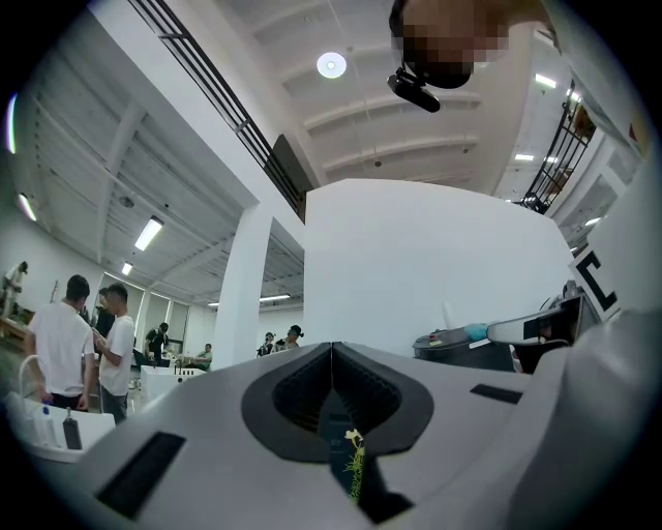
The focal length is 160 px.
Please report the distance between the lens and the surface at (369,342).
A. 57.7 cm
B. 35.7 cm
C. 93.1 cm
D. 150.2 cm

D.

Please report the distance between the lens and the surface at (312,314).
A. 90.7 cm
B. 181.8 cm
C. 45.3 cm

B.

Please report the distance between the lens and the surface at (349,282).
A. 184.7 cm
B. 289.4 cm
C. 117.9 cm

A.

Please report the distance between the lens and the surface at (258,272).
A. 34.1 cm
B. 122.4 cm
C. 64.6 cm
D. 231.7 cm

B.

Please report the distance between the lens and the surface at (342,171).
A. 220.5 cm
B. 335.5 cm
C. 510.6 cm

C.

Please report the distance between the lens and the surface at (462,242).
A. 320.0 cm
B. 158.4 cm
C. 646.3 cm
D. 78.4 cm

B.

